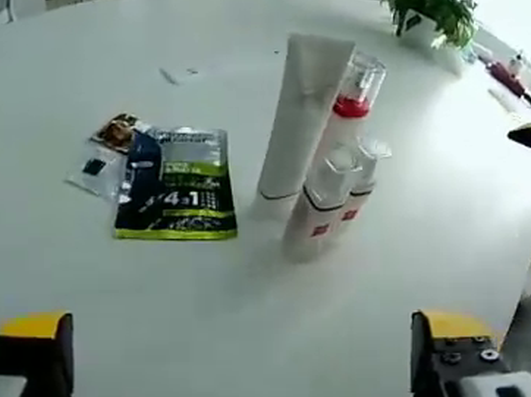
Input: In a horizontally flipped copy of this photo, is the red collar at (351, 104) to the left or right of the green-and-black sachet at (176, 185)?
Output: left
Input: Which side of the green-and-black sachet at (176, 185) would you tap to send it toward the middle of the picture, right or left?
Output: left
